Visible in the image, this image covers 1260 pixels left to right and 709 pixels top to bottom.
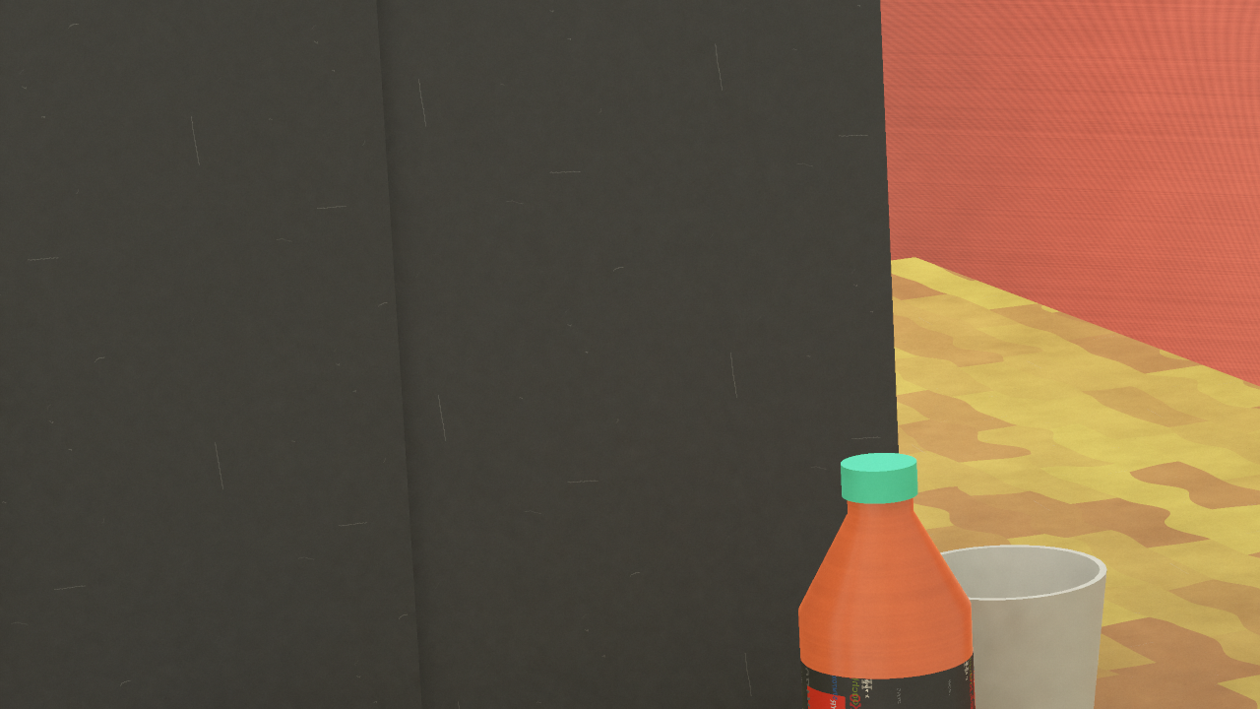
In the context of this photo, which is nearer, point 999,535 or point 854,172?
point 854,172

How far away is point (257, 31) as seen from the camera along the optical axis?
6.045ft

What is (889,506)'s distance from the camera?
1837mm

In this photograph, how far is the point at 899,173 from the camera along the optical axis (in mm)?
5366

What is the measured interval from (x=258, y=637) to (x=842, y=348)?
11.22 inches

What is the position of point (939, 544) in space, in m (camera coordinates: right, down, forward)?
(0.163, 0.100, 2.469)

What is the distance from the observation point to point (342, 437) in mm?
1894

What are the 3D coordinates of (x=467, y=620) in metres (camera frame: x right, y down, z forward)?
(-0.067, 0.110, 1.944)

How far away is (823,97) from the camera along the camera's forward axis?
1.964 metres

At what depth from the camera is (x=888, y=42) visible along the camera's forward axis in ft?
17.506

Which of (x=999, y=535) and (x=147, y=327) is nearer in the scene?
(x=147, y=327)

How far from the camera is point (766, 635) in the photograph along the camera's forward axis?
1.999m

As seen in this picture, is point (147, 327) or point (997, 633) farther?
point (997, 633)

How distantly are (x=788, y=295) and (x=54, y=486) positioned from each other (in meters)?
0.337

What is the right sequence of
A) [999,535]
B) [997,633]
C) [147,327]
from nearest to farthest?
[147,327] < [997,633] < [999,535]

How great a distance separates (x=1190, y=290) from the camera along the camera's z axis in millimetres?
5240

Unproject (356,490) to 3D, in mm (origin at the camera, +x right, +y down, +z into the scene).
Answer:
(-111, 55, 1902)

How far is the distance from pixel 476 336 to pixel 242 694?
0.175 metres

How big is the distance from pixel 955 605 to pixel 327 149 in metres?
0.307

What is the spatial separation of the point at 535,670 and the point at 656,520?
8.1 cm

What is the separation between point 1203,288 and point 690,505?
3.319m

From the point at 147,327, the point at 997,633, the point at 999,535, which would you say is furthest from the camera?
the point at 999,535

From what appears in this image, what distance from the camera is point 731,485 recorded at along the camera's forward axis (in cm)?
198.0
